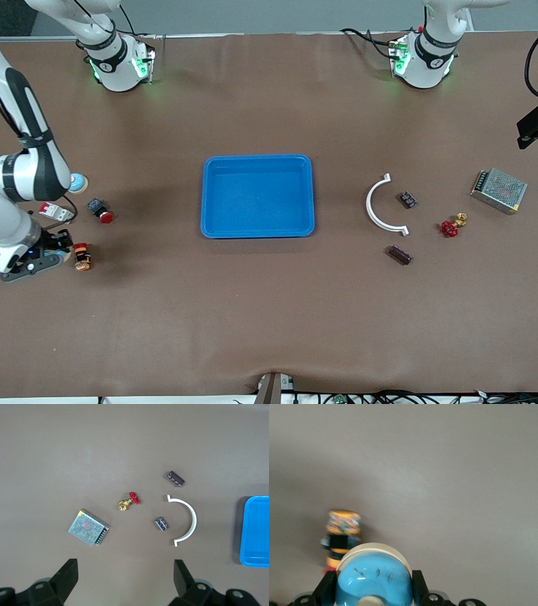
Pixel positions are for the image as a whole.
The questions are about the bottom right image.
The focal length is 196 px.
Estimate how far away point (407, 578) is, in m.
0.138
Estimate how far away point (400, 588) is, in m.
0.131
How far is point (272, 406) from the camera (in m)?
0.211
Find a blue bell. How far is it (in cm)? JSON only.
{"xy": [373, 589], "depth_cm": 12.7}
